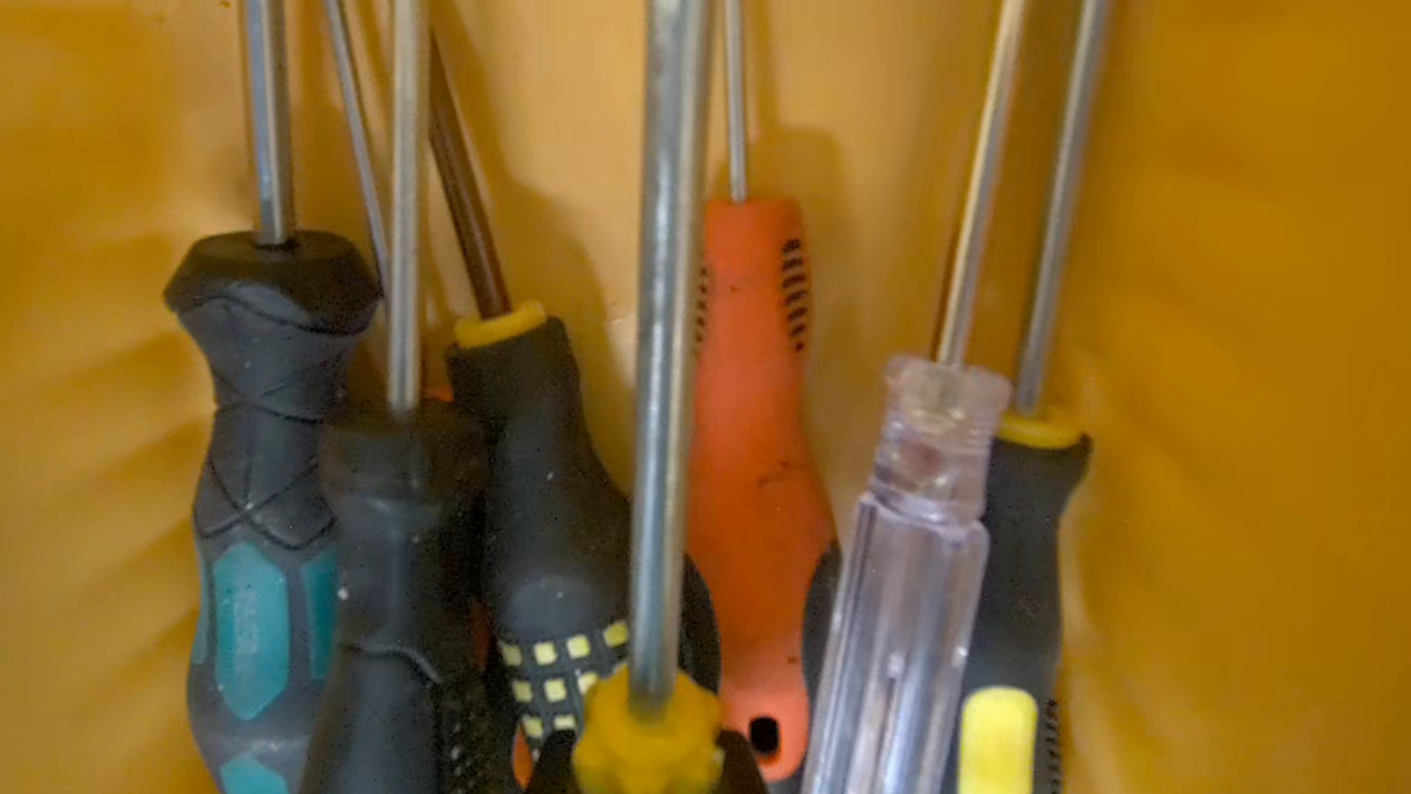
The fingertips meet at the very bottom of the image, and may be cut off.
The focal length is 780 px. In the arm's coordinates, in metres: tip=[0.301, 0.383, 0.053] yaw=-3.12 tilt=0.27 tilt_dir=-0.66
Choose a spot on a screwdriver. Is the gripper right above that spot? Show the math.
Screwdriver: pixel (271, 290)
Going straight down, the gripper lands at: (617, 768)
Offset right in the picture: about -0.053 m
Offset up in the picture: about 0.049 m
Picture right, in the arm's axes = (cos(yaw), sin(yaw)) = (cos(-3.12), sin(-3.12)) = (-1.000, -0.022)
Picture up, in the arm's axes = (-sin(yaw), cos(yaw)) = (0.022, -1.000)
Move = offset right * picture right + offset up * picture up = -0.053 * (-1.000, -0.022) + 0.049 * (0.022, -1.000) = (0.054, -0.048) m
Target = tip + move = (0.301, 0.383) + (0.054, -0.048) = (0.355, 0.335) m
Distance to move = sqrt(0.054^2 + (-0.048)^2) = 0.072 m
Lined up (within 0.02 m)? 0.072 >= 0.02, so no
